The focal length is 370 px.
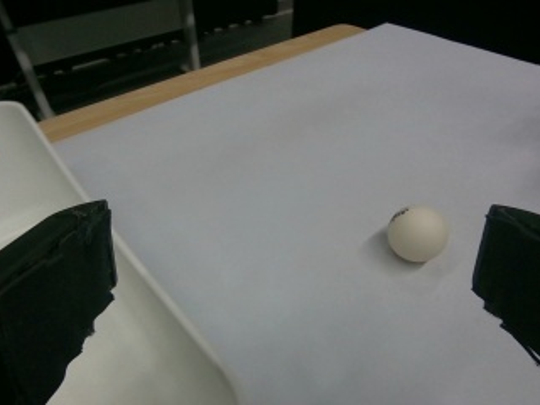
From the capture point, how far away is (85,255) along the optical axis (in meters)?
0.075

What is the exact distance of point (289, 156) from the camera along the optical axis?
1.199 feet

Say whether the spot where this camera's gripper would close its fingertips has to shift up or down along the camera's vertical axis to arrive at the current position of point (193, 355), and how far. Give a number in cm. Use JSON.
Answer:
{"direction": "down", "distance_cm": 5.2}

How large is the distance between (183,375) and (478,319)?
0.187 m

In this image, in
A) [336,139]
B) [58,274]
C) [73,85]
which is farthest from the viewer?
[73,85]

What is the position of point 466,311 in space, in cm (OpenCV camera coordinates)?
(12.8, 7.1, 24.1)

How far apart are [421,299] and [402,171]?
141 mm

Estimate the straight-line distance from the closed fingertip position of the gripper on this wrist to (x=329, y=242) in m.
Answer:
0.176

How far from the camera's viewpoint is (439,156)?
1.208ft

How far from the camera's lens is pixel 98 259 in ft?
0.257

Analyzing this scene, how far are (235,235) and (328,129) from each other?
0.182m

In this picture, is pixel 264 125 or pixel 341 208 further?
pixel 264 125

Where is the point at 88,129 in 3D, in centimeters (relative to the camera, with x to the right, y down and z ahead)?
(-21.4, -8.6, 42.4)

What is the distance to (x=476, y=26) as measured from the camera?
0.746 meters

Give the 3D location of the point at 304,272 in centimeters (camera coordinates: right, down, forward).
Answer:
(2.4, 5.0, 26.2)

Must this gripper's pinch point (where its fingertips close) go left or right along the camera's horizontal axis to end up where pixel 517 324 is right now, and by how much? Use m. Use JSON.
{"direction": "right", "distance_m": 0.043}

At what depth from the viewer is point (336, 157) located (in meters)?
0.365

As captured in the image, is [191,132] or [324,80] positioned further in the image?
[324,80]

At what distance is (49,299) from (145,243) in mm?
222

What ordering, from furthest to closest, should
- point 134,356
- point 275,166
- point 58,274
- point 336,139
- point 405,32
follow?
point 405,32 → point 336,139 → point 275,166 → point 134,356 → point 58,274

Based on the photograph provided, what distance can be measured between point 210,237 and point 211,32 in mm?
2202

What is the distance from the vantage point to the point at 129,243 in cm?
27.9

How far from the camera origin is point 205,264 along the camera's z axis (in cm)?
26.6

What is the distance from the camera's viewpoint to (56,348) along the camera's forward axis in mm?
67

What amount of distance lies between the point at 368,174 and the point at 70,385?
28.2cm

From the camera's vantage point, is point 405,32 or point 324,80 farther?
point 405,32

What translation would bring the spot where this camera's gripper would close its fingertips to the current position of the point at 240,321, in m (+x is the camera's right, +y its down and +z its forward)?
(-0.025, 0.068, 0.119)
